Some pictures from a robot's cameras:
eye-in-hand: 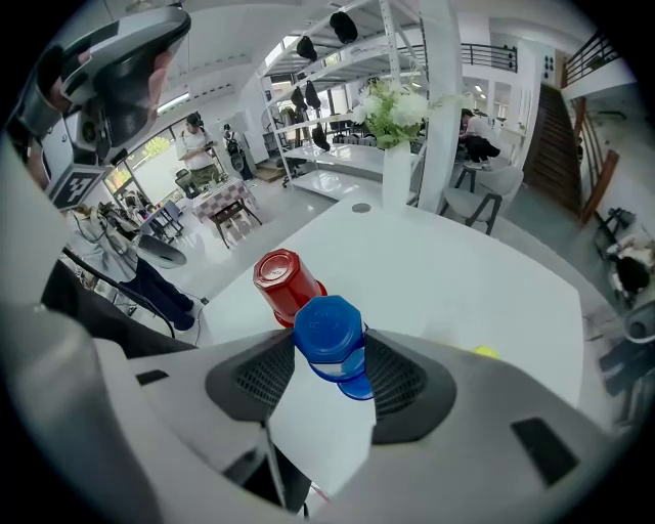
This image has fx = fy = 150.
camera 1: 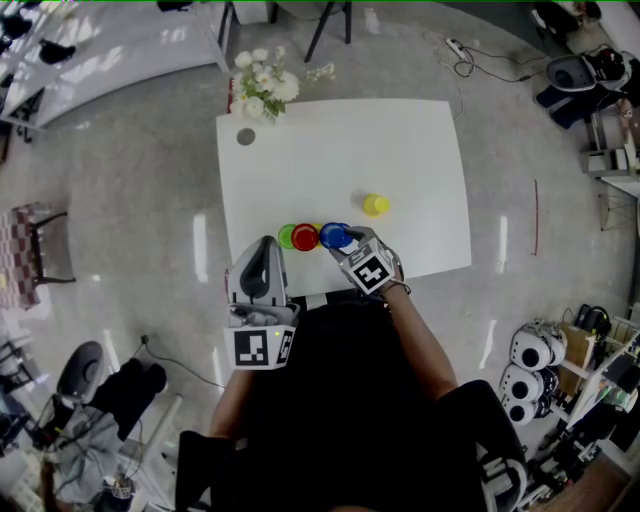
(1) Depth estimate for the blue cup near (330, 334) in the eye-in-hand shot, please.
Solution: It's about 10.2 cm away.
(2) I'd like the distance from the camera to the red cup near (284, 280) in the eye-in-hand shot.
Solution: 12.8 cm or so.
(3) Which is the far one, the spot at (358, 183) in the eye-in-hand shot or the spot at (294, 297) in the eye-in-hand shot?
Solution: The spot at (358, 183) in the eye-in-hand shot.
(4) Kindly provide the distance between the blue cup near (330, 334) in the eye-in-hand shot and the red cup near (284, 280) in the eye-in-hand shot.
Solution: That's roughly 5.8 cm.
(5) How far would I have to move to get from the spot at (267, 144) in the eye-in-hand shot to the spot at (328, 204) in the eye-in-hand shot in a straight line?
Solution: Approximately 426.1 cm.
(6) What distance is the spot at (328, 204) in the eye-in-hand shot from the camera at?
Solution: Maybe 213.4 cm.
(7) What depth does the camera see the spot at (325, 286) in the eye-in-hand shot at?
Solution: It's about 30.2 cm away.
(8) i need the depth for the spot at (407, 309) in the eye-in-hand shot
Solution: I'd estimate 24.1 cm.
